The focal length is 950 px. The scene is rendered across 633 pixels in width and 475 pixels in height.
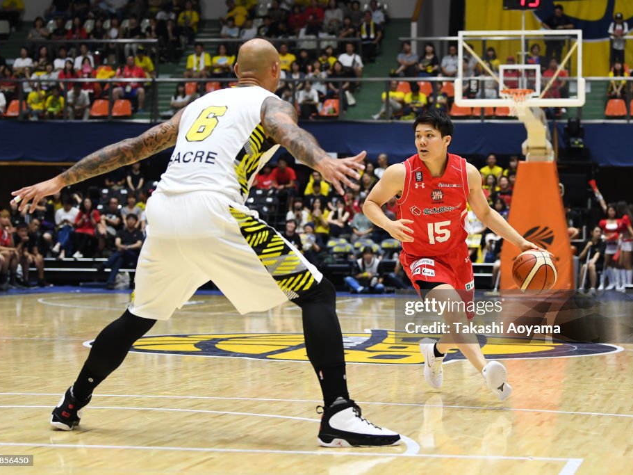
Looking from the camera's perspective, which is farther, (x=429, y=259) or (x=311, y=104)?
(x=311, y=104)

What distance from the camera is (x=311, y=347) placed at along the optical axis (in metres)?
4.80

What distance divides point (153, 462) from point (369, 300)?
12040mm

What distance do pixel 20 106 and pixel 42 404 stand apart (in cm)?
1614

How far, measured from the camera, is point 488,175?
18.7 m

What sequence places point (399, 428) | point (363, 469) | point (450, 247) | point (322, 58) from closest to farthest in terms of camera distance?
point (363, 469) < point (399, 428) < point (450, 247) < point (322, 58)

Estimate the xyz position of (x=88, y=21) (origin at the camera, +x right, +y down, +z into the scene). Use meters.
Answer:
(-5.97, -5.64, 24.87)

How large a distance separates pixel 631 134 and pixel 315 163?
51.3ft

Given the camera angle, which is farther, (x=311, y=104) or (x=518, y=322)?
(x=311, y=104)

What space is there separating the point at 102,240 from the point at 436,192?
14127mm

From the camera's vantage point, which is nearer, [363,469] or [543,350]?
[363,469]

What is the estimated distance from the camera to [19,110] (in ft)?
68.9

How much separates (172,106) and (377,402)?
16.0 meters

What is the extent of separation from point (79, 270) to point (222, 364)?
41.1 ft

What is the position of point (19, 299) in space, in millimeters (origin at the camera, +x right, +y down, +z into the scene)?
(-5008, 1044, 16031)

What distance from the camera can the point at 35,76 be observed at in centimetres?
2269

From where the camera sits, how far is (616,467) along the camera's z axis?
441 centimetres

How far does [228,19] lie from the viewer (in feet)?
80.9

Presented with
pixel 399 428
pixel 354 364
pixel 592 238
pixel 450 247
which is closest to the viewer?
pixel 399 428

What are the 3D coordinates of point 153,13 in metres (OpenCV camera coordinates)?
(-4.29, -5.90, 25.02)

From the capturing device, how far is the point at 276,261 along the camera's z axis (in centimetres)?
474

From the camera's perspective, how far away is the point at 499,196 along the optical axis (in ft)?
58.5

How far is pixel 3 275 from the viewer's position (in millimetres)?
18181
